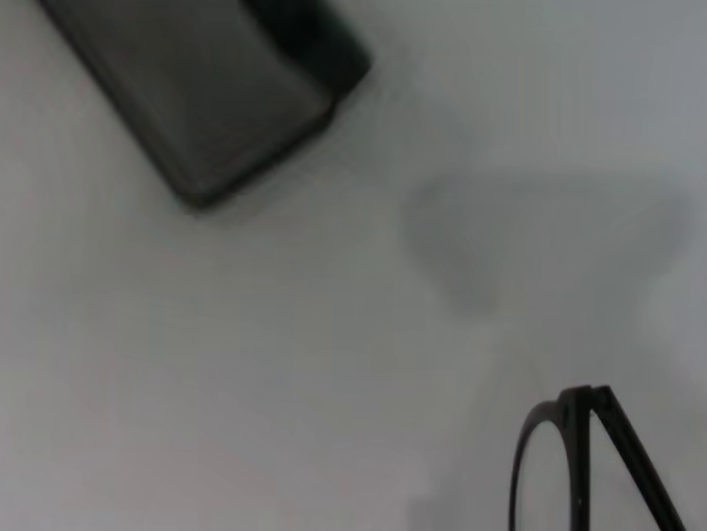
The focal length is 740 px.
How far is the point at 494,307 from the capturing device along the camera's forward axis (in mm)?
290

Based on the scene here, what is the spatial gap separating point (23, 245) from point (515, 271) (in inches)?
7.31

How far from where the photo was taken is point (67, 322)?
0.890 ft

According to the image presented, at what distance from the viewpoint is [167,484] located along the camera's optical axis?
0.26 meters

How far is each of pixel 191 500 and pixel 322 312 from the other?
0.08 m

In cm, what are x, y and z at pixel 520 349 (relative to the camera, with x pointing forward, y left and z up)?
(28.7, -6.5, -3.3)

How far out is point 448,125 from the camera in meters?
0.30

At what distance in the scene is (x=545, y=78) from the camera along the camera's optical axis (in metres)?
0.31

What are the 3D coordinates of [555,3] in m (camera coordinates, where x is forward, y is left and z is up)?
(0.314, -0.085, 0.111)

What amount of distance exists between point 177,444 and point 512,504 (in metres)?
0.12

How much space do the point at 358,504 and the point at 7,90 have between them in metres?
0.20

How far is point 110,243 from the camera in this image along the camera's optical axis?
27.9cm

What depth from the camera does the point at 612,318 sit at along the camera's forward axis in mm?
290

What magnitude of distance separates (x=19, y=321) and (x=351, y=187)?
5.12 inches

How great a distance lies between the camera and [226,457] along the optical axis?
0.27m

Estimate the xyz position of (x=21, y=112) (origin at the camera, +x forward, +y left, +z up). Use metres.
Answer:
(0.289, 0.127, 0.059)

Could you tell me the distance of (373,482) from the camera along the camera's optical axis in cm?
27.0
